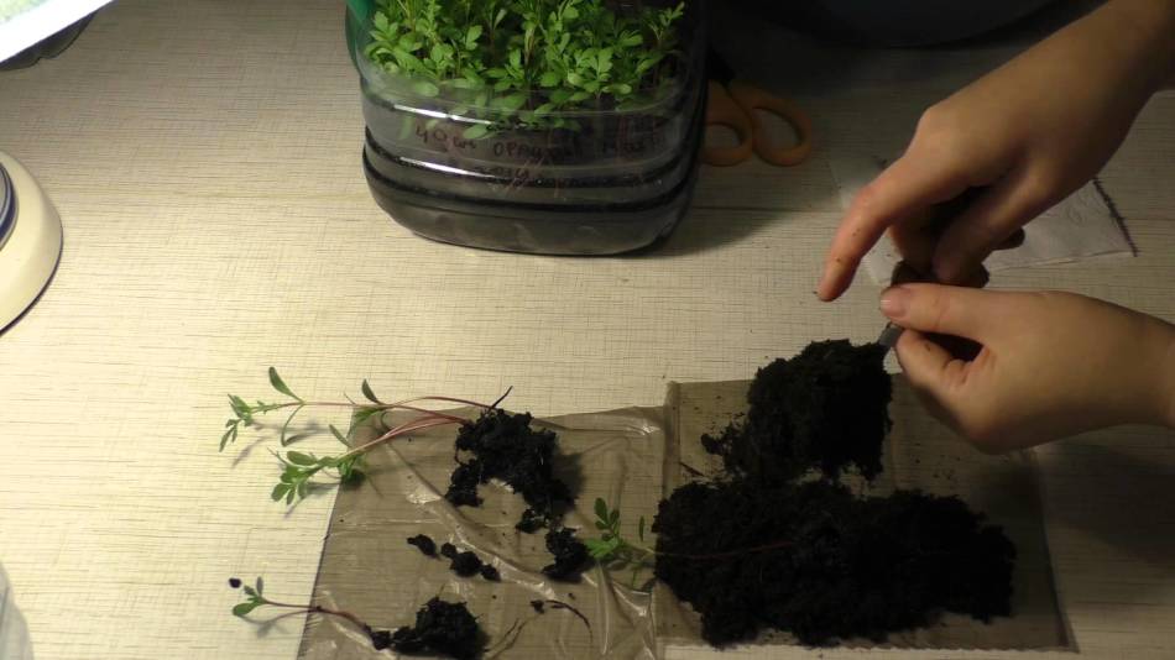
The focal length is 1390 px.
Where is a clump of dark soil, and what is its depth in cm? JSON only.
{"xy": [826, 560], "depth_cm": 54.3}
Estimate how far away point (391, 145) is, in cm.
63.3
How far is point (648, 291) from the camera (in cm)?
64.7
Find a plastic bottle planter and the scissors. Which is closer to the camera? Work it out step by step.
Plastic bottle planter: pixel (536, 165), depth ≈ 61.8 cm
Scissors: pixel (747, 120), depth ≈ 70.5 cm
Depths: 61.8 < 70.5
Closer: plastic bottle planter
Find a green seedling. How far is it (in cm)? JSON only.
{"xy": [341, 461], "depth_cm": 58.4}
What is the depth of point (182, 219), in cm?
67.6
